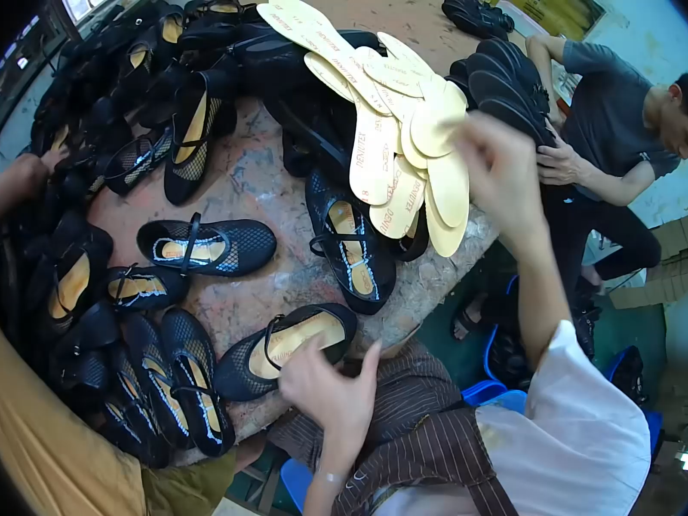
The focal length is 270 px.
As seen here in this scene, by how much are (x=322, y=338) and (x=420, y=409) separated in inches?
8.44

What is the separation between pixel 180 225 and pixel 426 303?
0.450 m

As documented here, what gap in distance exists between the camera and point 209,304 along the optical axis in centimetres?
39.0

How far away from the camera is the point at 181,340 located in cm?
33.7

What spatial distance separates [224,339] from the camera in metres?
0.388

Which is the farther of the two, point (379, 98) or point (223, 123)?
point (223, 123)

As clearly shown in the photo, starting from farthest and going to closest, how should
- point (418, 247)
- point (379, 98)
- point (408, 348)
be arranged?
1. point (408, 348)
2. point (418, 247)
3. point (379, 98)

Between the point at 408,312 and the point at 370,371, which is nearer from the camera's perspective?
the point at 370,371

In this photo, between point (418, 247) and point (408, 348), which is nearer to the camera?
point (418, 247)

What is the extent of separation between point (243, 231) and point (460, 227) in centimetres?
30.2

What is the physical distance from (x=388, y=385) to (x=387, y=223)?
302mm

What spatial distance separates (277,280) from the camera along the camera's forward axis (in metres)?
0.403

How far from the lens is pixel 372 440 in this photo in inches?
13.13

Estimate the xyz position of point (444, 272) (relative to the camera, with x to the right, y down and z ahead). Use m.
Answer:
(0.167, 0.024, 0.420)

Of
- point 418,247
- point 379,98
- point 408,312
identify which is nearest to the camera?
point 379,98

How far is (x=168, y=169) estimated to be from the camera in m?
0.394

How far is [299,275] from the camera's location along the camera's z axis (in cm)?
40.5

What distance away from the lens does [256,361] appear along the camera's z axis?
0.371m

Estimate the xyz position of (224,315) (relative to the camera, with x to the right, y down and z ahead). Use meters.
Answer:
(-0.194, 0.092, 0.392)

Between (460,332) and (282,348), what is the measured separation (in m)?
0.933

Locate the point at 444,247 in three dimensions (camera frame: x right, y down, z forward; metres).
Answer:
(0.119, -0.012, 0.299)

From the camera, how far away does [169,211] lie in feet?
1.348

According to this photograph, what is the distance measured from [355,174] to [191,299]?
336 millimetres
